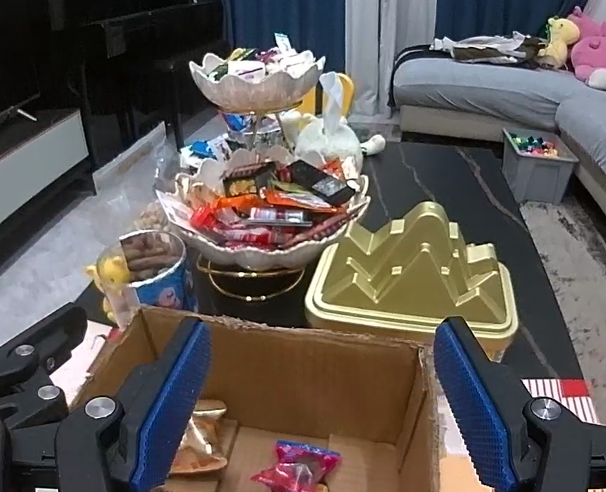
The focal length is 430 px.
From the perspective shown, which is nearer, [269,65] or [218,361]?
[218,361]

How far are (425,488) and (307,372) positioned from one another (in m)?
0.14

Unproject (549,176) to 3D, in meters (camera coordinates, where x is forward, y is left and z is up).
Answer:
(1.453, -0.964, 0.256)

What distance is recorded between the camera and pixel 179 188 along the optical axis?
595 millimetres

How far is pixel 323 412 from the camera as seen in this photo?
14.00 inches

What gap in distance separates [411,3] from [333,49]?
55.9 centimetres

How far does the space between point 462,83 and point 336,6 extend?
104.0 cm

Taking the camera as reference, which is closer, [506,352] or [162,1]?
[506,352]

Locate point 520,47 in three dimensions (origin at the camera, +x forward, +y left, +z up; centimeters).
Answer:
(178.5, -110.3, 99.0)

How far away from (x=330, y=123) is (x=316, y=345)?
0.57m

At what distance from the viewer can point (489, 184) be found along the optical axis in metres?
0.82

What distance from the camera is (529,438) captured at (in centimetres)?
7.3

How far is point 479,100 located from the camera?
1.62 meters

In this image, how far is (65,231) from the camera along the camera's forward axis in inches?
58.58

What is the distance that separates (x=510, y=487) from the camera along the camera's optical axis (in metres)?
0.07

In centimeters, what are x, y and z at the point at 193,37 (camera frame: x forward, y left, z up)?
(208.8, 61.8, 112.9)

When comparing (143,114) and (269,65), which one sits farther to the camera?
(143,114)

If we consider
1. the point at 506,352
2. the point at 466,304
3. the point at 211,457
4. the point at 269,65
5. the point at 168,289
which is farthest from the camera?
the point at 269,65

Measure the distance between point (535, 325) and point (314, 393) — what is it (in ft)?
1.08

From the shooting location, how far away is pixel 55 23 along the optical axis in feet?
4.60

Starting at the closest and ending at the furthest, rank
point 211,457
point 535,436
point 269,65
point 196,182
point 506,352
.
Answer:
1. point 535,436
2. point 211,457
3. point 506,352
4. point 269,65
5. point 196,182

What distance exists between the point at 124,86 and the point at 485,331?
1918mm

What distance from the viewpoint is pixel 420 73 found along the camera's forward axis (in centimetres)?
172.4
